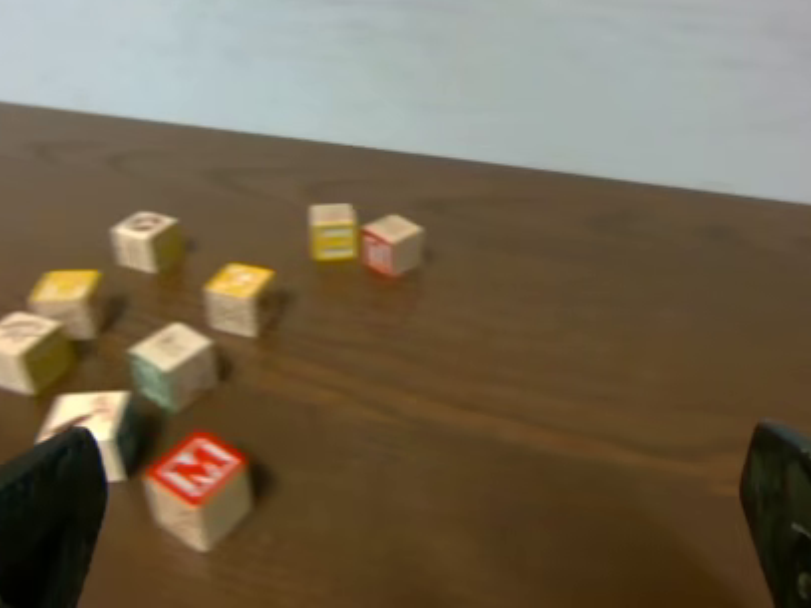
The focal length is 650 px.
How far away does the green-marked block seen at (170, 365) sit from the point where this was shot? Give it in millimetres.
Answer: 318 mm.
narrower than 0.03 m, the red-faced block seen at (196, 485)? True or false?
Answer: False.
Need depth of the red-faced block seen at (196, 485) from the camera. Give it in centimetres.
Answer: 26.0 cm.
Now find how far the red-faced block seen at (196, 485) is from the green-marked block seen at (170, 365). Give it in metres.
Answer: 0.075 m.
